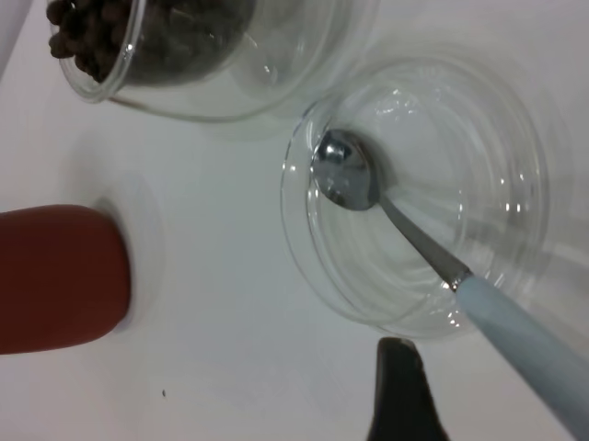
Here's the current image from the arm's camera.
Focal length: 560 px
Checking: how far is pixel 350,423 from pixel 549,220, in mm?
~111 millimetres
Determine whether pixel 35,62 is positioned farther from the camera than pixel 329,22.
yes
Judging from the image, how far is pixel 137,83 from pixel 329,22, in mm?
72 millimetres
Straight-line distance, pixel 409,50 to pixel 313,325, in mm?
Around 111 millimetres, point to point.
How far off is pixel 137,83 from whoever took this picture, in mm?
The camera is 179 millimetres from pixel 137,83.
Camera distance of pixel 549,220, in mm?
The depth is 147 millimetres.
Pixel 350,423 or pixel 409,50, farther from camera?
Pixel 350,423 is the farther one.
